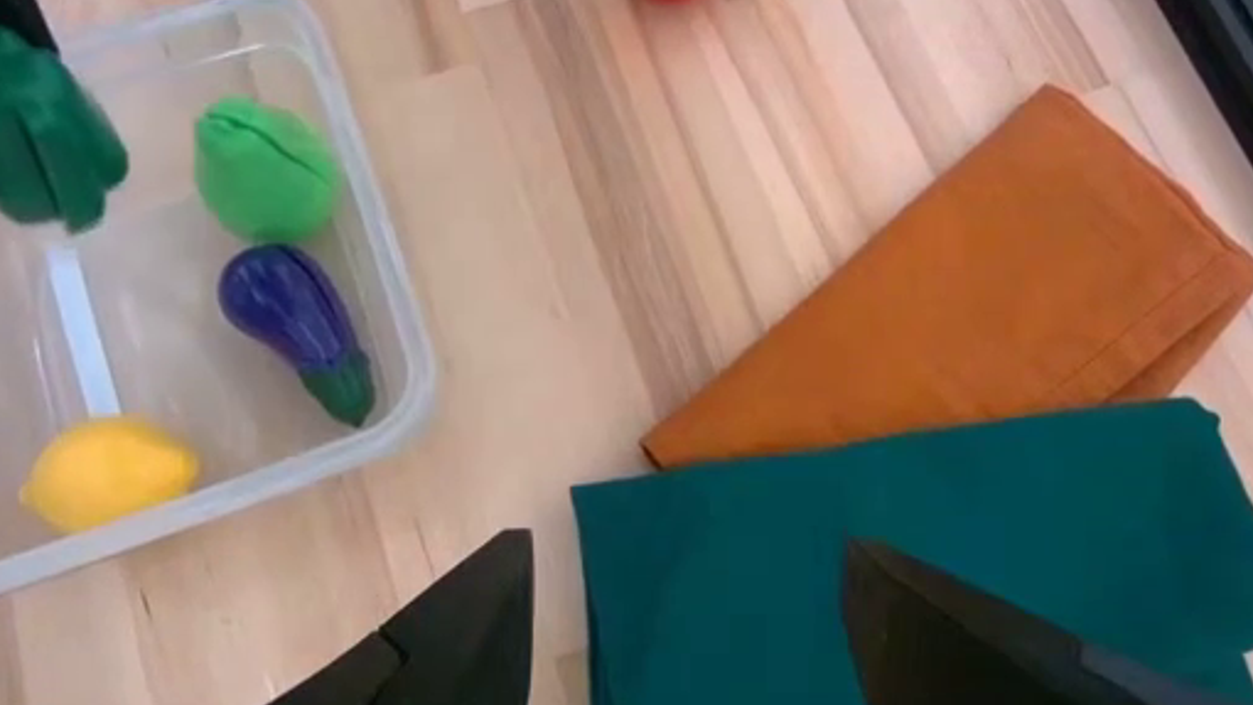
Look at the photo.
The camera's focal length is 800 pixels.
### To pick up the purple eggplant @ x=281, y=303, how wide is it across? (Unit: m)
Roughly 0.028 metres.

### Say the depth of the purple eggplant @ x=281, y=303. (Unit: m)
Roughly 0.276 metres.

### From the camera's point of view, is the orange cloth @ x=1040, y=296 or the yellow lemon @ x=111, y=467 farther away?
The orange cloth.

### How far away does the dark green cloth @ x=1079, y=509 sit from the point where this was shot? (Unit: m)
Roughly 0.281 metres.

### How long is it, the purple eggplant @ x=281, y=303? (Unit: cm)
Roughly 6.4 centimetres.

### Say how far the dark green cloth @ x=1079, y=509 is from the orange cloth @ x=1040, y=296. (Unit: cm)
Roughly 8.5 centimetres.

